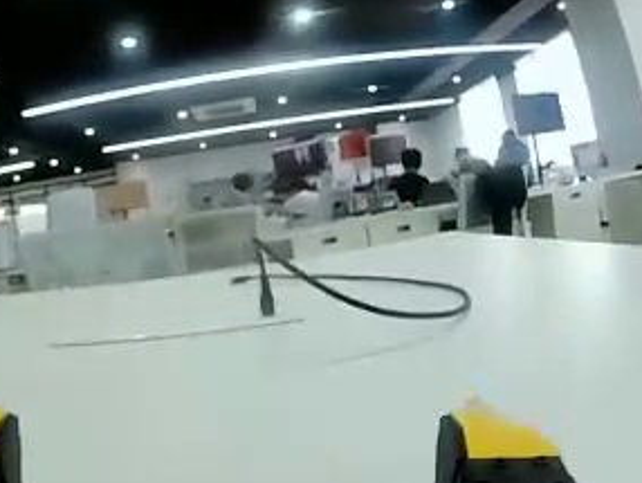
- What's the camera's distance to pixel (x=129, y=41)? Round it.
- 400 cm
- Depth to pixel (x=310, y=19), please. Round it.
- 446 cm
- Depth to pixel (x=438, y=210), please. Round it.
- 268 cm
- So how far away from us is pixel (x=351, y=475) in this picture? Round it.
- 20 cm
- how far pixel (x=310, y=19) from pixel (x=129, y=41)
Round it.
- 185 cm
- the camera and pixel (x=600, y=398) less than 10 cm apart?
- no
